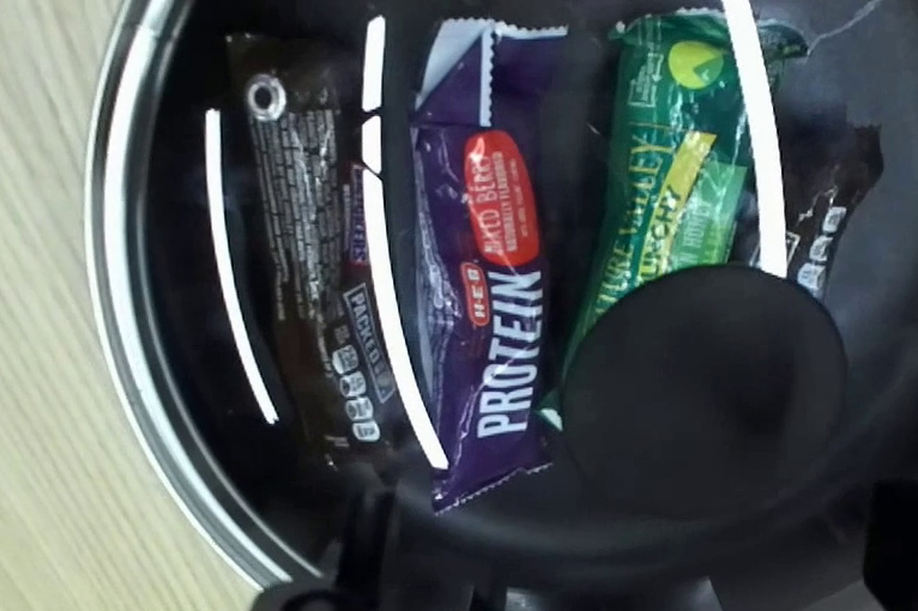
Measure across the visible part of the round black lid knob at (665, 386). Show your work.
Real size: about 5.7 cm
Edge pixels: (567, 370), (838, 416)
Apparent size = sqrt((838 - 567)^2 + (416 - 370)^2) = 275 px
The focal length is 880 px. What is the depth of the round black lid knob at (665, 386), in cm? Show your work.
Distance from the camera = focal length * real size / apparent size = 880 * 5.7 / 275 = 18.2 cm
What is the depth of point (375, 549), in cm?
13.5
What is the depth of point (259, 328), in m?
0.268
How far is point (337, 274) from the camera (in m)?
0.263
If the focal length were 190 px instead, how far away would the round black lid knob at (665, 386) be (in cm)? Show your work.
Distance from the camera = focal length * real size / apparent size = 190 * 5.7 / 275 = 3.9 cm
